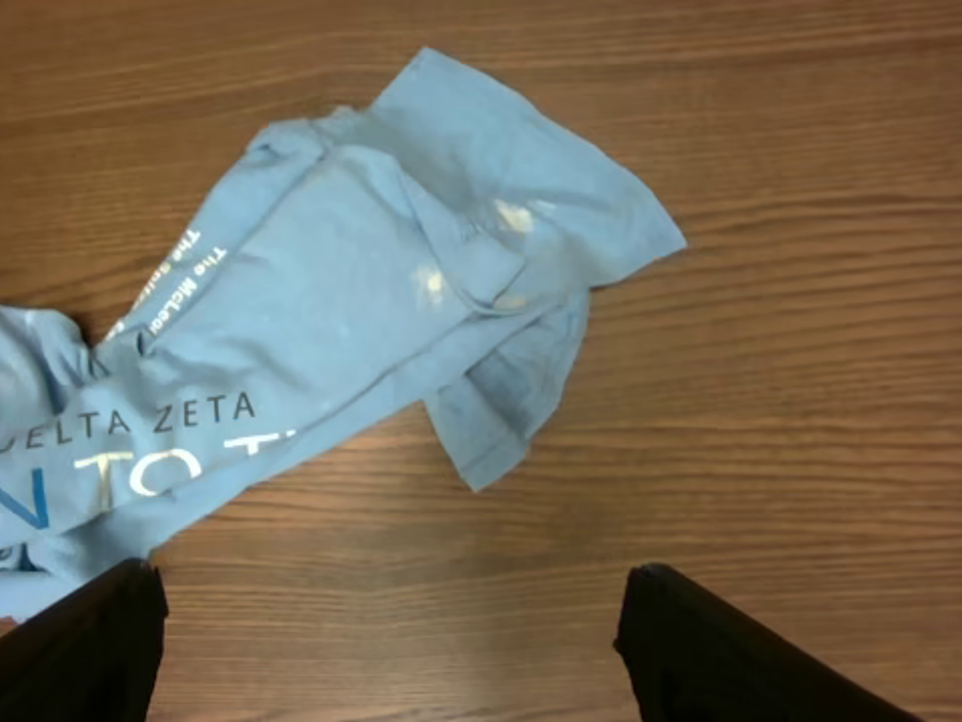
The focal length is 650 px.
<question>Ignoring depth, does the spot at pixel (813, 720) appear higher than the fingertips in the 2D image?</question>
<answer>no</answer>
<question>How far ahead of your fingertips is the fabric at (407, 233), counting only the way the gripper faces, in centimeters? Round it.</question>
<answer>27 centimeters</answer>
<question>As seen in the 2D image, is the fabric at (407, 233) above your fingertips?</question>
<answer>yes</answer>
